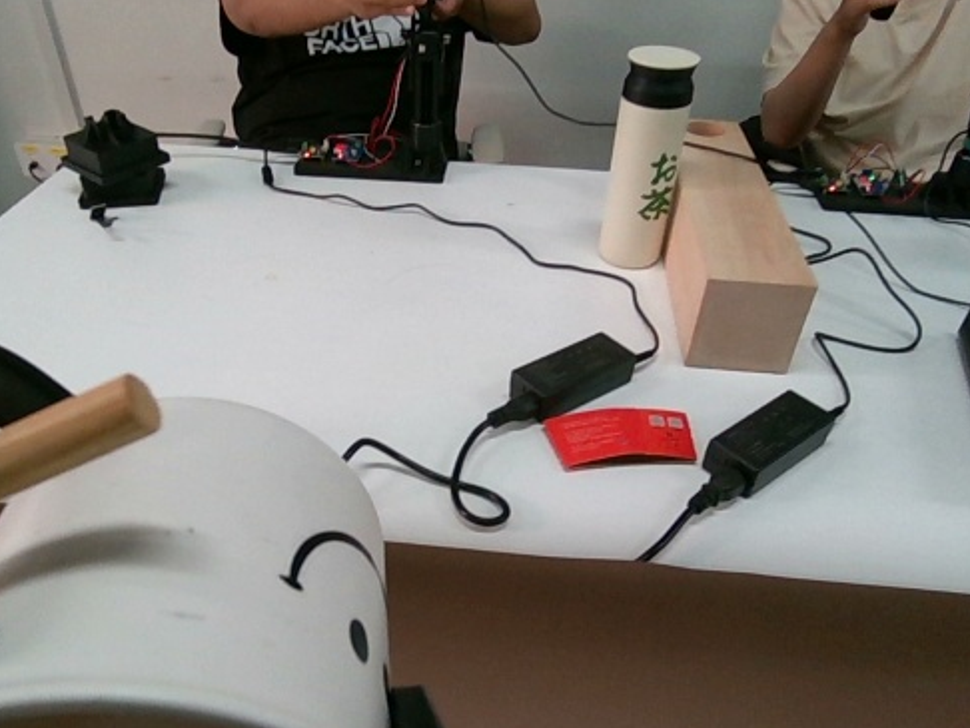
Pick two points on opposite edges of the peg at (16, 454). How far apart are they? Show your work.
True size ≈ 1.0 cm
Opposite edges: (4, 427), (31, 487)
Size in pixels = √((31 - 4)² + (487 - 427)²) = 66 px
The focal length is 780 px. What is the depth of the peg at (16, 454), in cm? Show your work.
Distance from the camera = focal length · true size / size in pixels = 780 · 1.0 / 66 = 11.8 cm
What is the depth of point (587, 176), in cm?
102.9
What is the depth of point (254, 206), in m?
0.94
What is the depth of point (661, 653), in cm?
47.0
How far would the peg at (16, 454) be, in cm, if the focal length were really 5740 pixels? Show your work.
Distance from the camera = focal length · true size / size in pixels = 5740 · 1.0 / 66 = 87.0 cm
